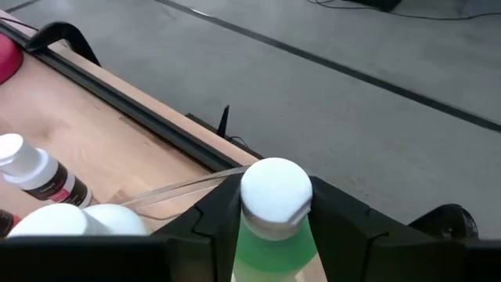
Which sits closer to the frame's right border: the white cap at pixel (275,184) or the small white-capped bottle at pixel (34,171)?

the white cap

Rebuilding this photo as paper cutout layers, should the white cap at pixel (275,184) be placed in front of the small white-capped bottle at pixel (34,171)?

yes

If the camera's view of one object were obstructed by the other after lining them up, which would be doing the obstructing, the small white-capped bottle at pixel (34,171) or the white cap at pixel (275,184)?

the white cap

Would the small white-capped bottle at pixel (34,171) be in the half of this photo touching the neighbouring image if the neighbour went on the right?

no

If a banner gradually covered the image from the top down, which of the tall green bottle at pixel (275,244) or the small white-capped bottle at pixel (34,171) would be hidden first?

the small white-capped bottle

